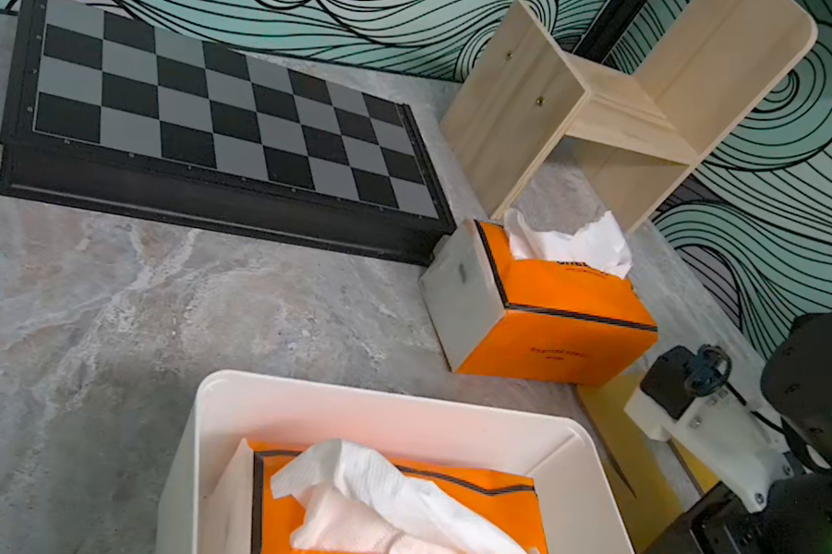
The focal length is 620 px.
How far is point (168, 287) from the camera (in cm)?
38.5
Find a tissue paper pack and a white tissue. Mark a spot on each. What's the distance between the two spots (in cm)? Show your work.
Tissue paper pack: pixel (530, 319), depth ≈ 42.3 cm
White tissue: pixel (597, 246), depth ≈ 46.6 cm
Offset across the image ≈ 8.0 cm
Depth offset = 46.6 − 42.3 = 4.3 cm
Straight-line distance = √(offset across the image² + depth offset²) = √(8.0² + 4.3²) = 9.1 cm
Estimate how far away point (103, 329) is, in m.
0.348
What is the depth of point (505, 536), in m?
0.288
